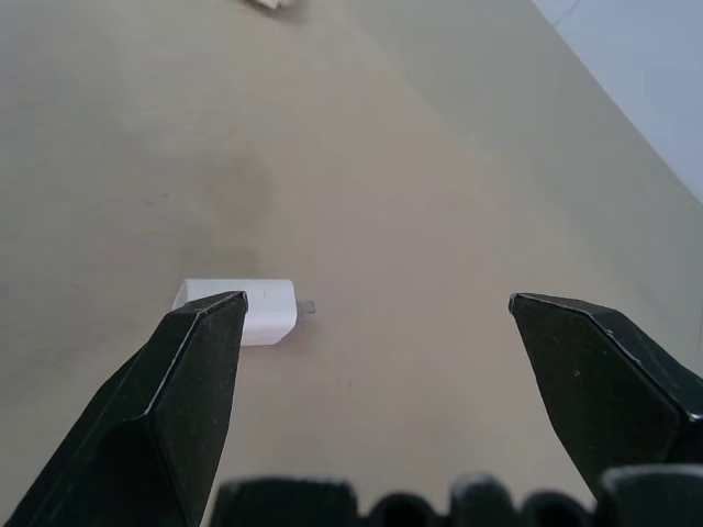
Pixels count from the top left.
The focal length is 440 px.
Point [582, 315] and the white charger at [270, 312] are 0.120 m apart.
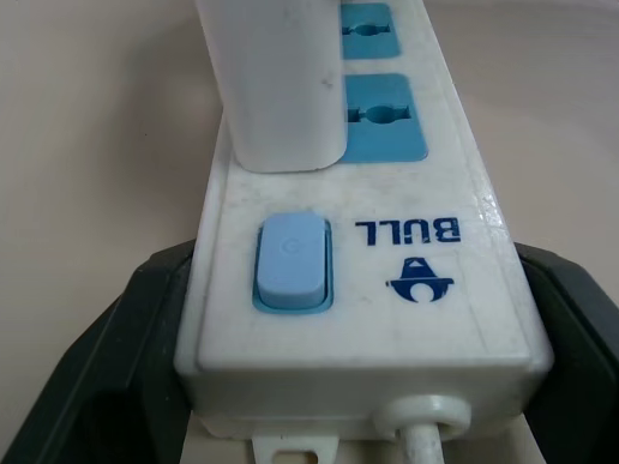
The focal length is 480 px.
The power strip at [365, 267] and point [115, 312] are 0.039 m apart.
